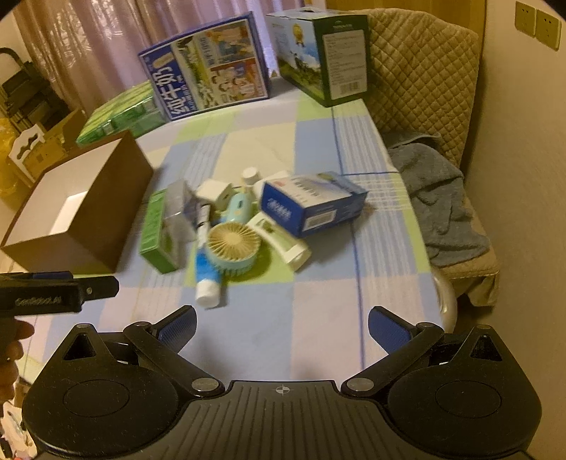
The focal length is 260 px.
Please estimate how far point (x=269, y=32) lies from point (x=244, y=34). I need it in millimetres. 163 millimetres
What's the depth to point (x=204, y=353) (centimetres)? 27.8 centimetres
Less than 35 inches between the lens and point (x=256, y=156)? yes
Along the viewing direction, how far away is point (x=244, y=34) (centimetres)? 43.3 centimetres
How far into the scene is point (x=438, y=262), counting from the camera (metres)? 0.595 metres
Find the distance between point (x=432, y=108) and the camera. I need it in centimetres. 62.4 centimetres
